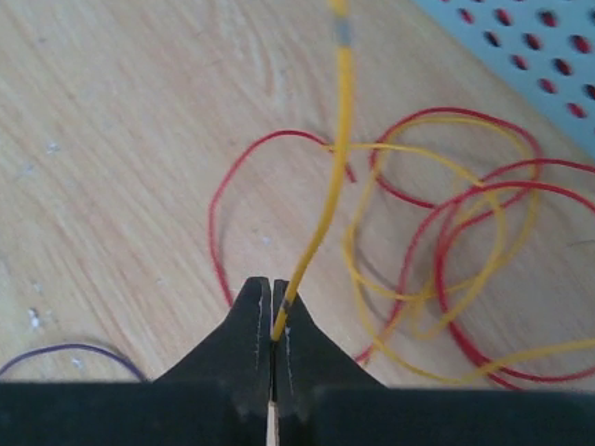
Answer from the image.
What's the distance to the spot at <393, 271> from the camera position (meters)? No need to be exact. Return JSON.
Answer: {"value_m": 0.22}
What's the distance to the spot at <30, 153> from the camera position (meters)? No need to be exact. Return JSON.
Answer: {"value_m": 0.25}
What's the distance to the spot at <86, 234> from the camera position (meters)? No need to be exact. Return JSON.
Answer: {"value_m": 0.24}
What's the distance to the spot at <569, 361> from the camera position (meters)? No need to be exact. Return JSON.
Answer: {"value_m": 0.21}
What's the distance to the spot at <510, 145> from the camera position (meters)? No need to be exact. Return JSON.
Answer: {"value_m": 0.24}
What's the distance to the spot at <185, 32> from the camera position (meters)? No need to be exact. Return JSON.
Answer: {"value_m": 0.26}
